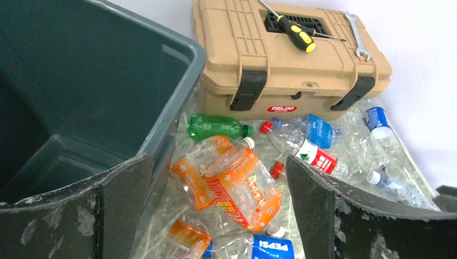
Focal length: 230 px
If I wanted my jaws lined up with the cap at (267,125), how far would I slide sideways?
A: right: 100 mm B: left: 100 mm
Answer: A
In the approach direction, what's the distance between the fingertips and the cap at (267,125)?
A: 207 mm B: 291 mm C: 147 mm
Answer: B
